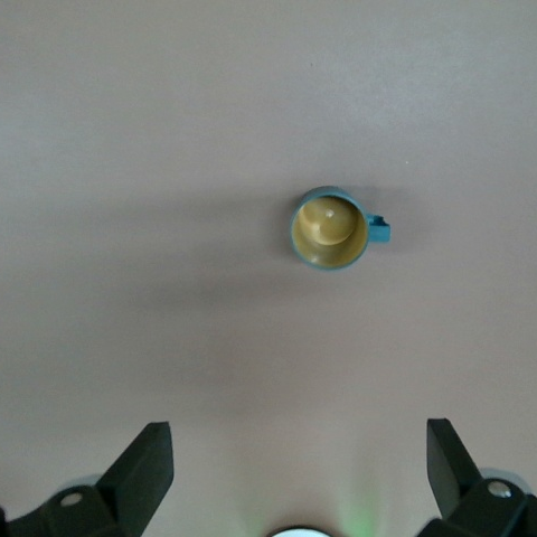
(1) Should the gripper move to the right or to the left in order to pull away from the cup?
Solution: left
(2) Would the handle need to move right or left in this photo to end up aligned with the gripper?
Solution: left
